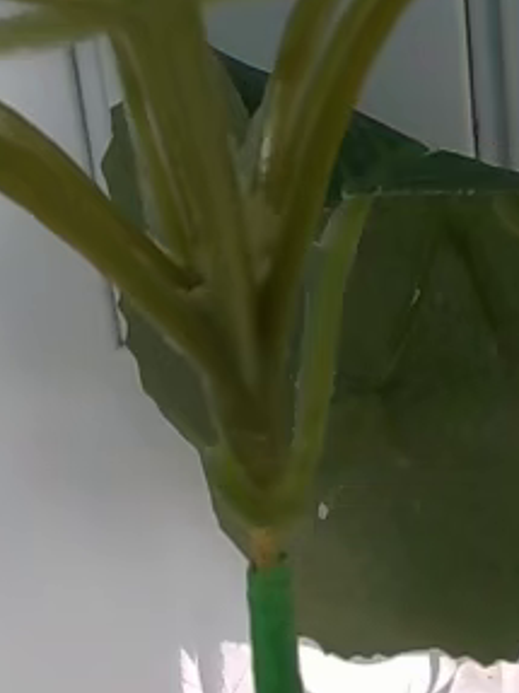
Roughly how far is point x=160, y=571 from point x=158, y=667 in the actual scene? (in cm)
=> about 1.9 cm
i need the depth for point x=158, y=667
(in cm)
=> about 16.9 cm
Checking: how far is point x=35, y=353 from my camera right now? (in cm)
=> about 16.4 cm
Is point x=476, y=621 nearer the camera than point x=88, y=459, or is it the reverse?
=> point x=476, y=621
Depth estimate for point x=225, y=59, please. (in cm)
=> about 13.3 cm
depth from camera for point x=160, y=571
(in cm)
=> about 16.5 cm
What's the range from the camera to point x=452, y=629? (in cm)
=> about 13.1 cm
